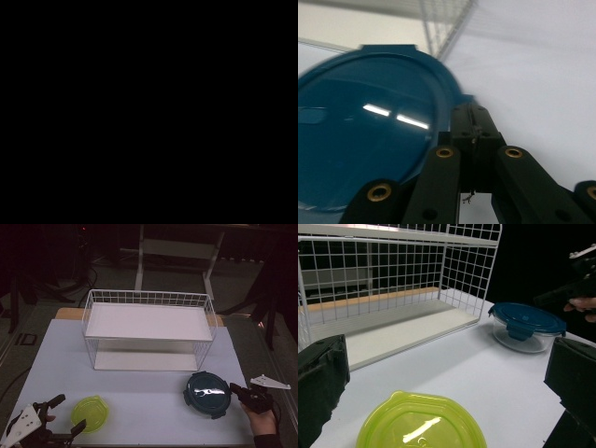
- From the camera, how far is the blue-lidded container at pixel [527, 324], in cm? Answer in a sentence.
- It's about 42.7 cm away.
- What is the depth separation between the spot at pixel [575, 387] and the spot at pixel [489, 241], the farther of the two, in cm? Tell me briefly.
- 35.0 cm.
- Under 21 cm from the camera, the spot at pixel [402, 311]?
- No
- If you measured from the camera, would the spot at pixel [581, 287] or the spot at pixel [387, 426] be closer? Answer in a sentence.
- That would be the spot at pixel [387, 426].
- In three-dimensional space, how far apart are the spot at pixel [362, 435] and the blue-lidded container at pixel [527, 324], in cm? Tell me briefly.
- Roughly 36.9 cm.
